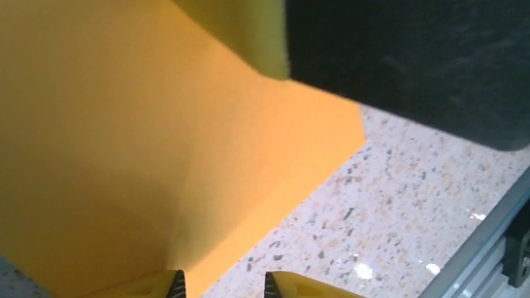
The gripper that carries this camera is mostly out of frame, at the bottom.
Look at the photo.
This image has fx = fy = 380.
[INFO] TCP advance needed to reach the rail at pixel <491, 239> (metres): 0.125
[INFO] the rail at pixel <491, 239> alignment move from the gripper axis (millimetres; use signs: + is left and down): -172, 88
